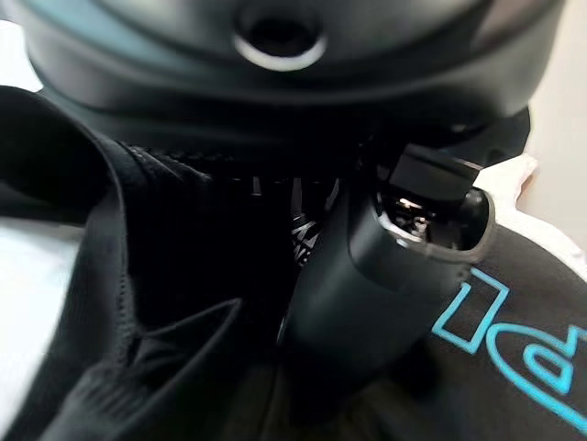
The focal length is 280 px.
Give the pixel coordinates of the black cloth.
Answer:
(138, 302)

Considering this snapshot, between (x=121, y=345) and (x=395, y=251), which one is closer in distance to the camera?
(x=395, y=251)

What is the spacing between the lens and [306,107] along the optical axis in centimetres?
5.4

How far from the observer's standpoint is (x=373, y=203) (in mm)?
62

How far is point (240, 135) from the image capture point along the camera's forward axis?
60 mm

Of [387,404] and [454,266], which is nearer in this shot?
[454,266]

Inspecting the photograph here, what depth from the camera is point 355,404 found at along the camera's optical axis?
0.094 metres

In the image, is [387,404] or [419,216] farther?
[387,404]

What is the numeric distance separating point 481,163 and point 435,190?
0.039 feet

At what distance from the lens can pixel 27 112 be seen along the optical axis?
0.483ft

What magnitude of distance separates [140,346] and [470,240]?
9.5 cm

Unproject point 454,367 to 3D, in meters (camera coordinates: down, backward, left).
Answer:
(0.052, -0.107, -0.057)

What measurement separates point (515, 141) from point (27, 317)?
20.9cm

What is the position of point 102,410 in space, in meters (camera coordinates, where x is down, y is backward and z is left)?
(0.046, -0.071, 0.053)

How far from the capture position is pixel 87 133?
142 millimetres

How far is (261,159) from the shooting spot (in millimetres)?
68

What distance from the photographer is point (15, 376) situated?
0.385 feet

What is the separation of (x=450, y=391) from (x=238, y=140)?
4.42 inches
